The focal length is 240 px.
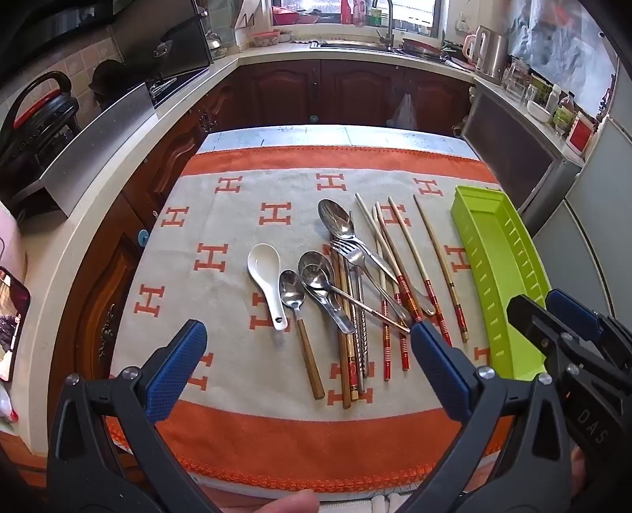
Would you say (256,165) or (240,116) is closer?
(256,165)

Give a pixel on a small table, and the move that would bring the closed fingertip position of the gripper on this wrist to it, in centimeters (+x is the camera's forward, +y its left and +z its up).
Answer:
[336, 134], offset (35.9, -5.8, 28.3)

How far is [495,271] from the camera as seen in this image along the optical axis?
0.920 ft

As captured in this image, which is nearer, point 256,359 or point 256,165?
point 256,359

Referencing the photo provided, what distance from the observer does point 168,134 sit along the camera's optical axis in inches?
18.03

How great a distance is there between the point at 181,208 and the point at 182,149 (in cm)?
28.7

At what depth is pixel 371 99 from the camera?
3.019ft

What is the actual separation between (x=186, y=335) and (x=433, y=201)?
0.392 m

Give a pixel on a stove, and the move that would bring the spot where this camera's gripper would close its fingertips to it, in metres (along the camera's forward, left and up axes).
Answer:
(174,79), offset (0.485, 0.488, 0.643)

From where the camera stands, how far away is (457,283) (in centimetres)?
27.6

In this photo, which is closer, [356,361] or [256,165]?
[356,361]

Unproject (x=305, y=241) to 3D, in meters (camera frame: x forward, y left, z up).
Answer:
(0.321, 0.006, 0.009)

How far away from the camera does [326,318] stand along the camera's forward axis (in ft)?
0.853

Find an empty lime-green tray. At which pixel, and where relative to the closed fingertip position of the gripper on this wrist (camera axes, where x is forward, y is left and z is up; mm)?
[494,253], offset (168, -287, 27)

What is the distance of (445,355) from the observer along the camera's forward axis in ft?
0.254

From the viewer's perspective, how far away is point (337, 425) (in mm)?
192

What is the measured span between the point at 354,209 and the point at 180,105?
0.494m

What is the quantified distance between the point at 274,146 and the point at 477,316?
0.458 metres

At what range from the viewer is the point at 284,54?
2.492 feet

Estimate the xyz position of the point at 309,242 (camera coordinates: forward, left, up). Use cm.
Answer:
(32.0, 0.0, 0.8)

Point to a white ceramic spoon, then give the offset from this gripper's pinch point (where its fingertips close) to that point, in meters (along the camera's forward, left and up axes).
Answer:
[264,268], offset (0.163, 0.056, 0.009)

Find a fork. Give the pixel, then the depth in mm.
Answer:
[348,253], 289 mm
